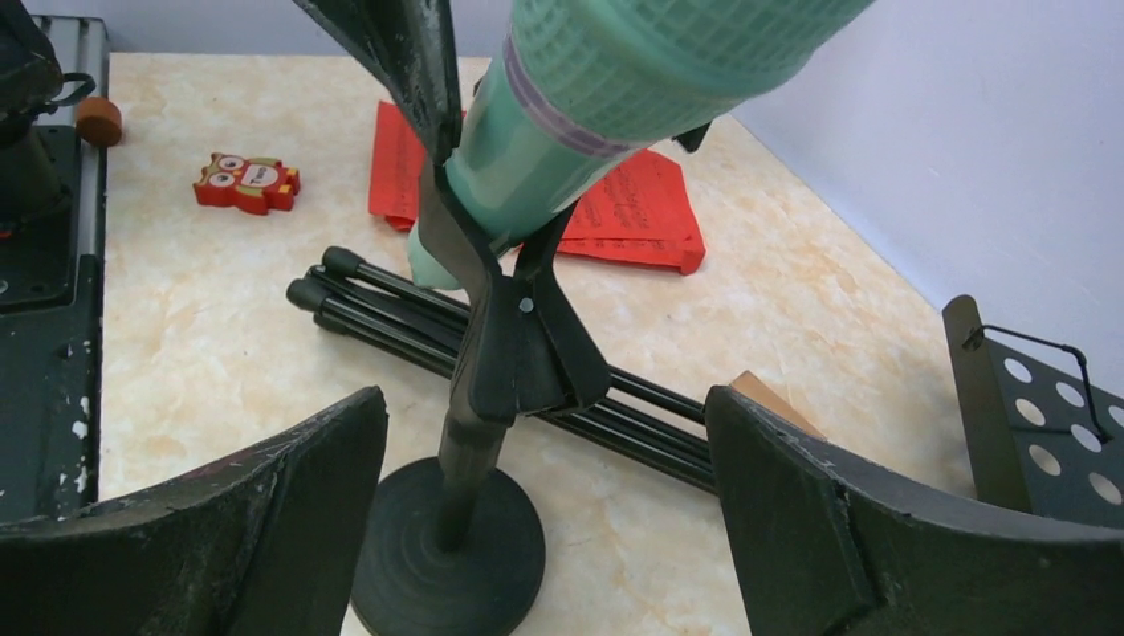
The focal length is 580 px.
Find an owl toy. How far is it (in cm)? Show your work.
Pixel: (247, 184)
Edge pixels: (202, 175), (297, 192)
Span in pixels = √((297 - 202)² + (192 - 175)²) = 97 px
True span ≈ 7.2 cm
Depth = focal length × true span / span in pixels = 580 × 7.2 / 97 = 43.1 cm
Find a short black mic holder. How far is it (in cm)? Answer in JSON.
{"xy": [451, 569], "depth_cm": 30.3}
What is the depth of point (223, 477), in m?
0.09
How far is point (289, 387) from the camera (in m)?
0.37
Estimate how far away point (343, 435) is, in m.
0.12
